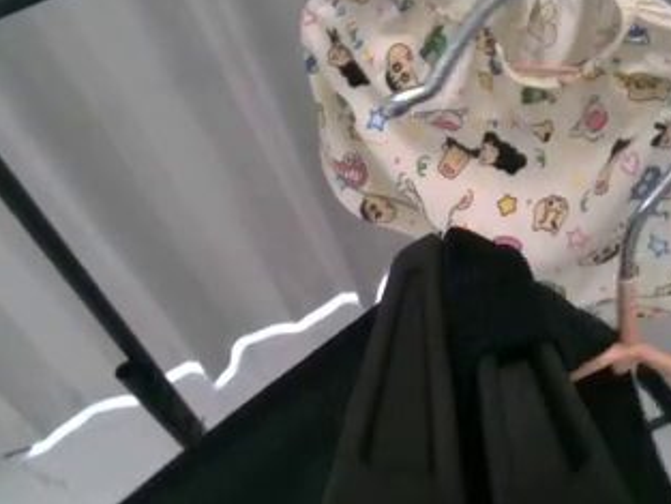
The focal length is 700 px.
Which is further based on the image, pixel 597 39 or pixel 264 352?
pixel 264 352

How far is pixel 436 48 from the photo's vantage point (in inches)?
26.02

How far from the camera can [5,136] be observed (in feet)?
4.330

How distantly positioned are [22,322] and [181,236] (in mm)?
400

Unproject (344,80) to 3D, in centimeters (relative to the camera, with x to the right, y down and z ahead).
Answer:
(1.2, -18.6, 76.8)

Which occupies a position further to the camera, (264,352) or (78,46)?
(264,352)

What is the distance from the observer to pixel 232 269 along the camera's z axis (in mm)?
1658

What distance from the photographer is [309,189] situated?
1.576 metres

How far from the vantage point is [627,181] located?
24.41 inches

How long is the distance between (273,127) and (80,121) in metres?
0.371

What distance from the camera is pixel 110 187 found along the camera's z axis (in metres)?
1.442

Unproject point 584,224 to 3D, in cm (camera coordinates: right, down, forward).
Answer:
(24.8, -2.6, 67.0)

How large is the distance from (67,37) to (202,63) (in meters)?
0.236

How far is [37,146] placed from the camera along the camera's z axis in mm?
1348

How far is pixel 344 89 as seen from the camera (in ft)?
2.535

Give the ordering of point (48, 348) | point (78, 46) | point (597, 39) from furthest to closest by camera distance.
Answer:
point (48, 348), point (78, 46), point (597, 39)

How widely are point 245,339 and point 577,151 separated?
1249mm

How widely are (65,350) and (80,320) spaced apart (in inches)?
4.29

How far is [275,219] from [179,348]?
1.342 ft

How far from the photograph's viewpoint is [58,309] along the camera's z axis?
1.578 meters

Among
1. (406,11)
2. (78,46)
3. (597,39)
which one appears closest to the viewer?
(597,39)

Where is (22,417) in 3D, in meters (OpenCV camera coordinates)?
(-0.740, 0.397, 1.686)

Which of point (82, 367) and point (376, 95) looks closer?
point (376, 95)
